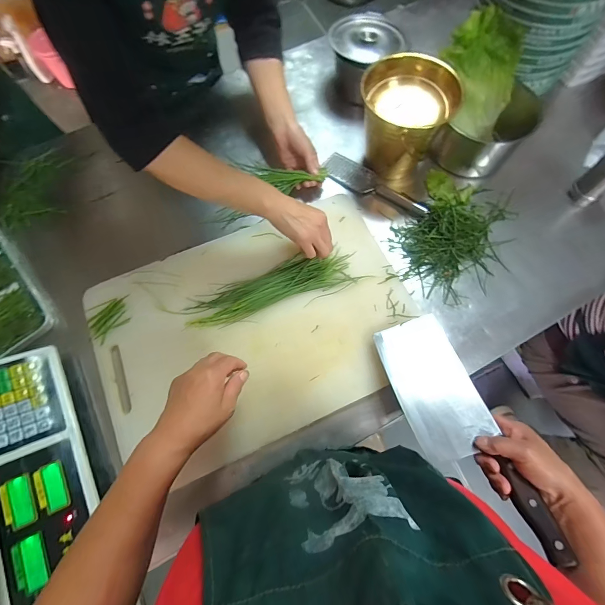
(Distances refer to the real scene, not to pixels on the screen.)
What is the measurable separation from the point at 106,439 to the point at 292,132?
585 millimetres

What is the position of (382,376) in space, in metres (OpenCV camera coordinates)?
(0.112, 0.104, 0.468)

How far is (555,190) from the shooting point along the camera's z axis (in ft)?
2.017

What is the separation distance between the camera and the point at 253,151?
2.166ft

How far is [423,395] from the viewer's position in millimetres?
440

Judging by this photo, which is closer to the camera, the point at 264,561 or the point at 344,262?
the point at 264,561

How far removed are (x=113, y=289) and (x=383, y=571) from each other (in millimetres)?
537

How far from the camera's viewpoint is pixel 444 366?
449mm

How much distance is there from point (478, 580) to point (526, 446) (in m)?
0.221

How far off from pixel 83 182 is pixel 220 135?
29.4 cm

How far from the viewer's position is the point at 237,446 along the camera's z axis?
43.7 cm

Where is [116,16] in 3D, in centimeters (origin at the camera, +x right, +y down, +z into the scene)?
(-24.8, -38.2, 45.0)

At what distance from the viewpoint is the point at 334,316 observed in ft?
1.685

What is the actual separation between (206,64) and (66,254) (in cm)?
51.2

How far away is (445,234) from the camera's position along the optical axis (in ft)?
1.823

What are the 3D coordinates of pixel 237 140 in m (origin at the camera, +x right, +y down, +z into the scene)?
(-0.131, -0.327, 0.676)

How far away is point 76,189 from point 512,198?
837 mm

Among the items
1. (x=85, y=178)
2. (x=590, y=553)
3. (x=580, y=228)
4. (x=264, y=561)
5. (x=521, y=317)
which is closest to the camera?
(x=264, y=561)

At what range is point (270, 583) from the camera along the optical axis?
0.206 metres

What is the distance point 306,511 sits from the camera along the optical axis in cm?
25.7

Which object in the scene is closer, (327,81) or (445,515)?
(445,515)

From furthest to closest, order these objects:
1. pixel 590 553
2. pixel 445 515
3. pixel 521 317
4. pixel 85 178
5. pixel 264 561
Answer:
pixel 85 178
pixel 521 317
pixel 590 553
pixel 445 515
pixel 264 561

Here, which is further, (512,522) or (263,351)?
(263,351)
